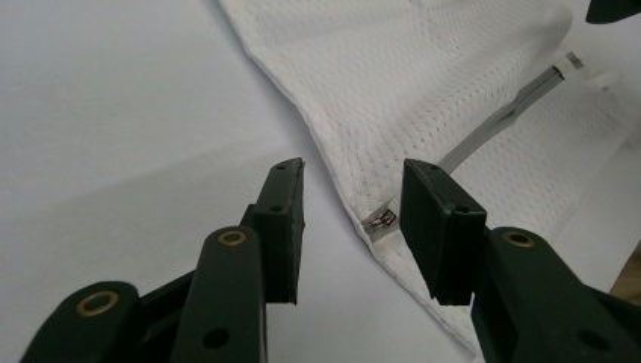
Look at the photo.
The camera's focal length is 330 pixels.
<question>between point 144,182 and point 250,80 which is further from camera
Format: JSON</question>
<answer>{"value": "point 250,80"}</answer>
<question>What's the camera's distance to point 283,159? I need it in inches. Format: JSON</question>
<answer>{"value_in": 6.3}</answer>
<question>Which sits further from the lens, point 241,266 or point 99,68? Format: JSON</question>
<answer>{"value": "point 99,68"}</answer>
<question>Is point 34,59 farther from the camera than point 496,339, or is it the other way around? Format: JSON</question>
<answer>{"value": "point 34,59"}</answer>
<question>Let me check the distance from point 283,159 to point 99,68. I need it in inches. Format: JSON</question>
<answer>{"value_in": 3.6}</answer>
